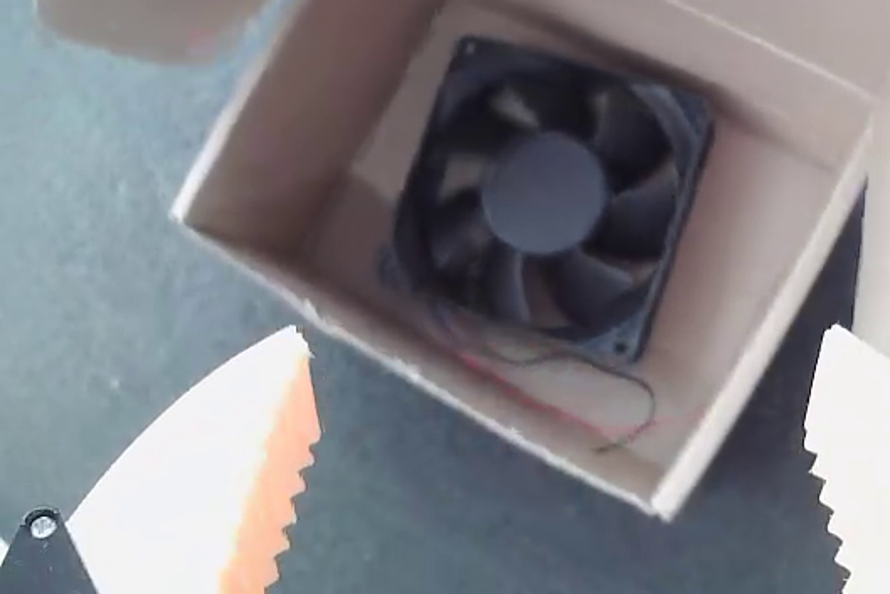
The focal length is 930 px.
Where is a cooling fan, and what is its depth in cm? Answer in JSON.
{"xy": [545, 194], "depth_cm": 30.0}
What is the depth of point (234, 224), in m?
0.29
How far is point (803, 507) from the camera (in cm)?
29.9
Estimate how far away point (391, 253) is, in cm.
30.6
